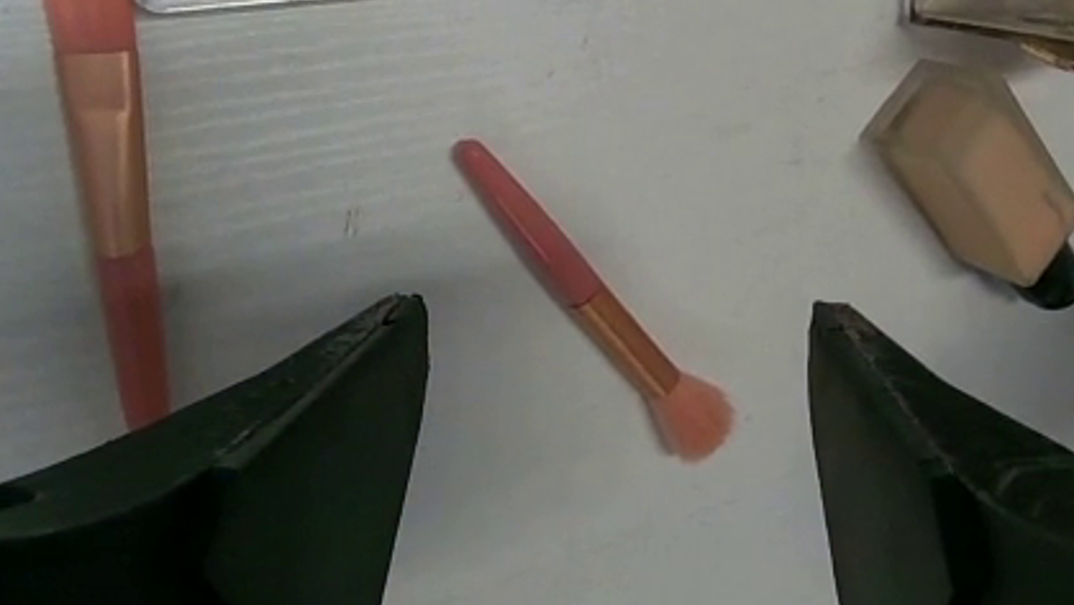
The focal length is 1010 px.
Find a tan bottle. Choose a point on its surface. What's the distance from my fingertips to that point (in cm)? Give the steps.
Where the fingertips would meet: at (613, 320), depth ≈ 14.9 cm
Tan bottle: at (957, 139), depth ≈ 28.2 cm
Ahead = object depth − fingertip depth = 28.2 − 14.9 = 13.3 cm
Right of the fingertips ≈ 9.2 cm
Down from the fingertips ≈ -3.6 cm
Total distance = √(ahead² + right² + down²) = √(13.3² + 9.2² + (-3.6)²) = 16.6 cm
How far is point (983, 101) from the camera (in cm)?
28.3
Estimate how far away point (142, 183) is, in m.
0.197
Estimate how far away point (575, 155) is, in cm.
24.9
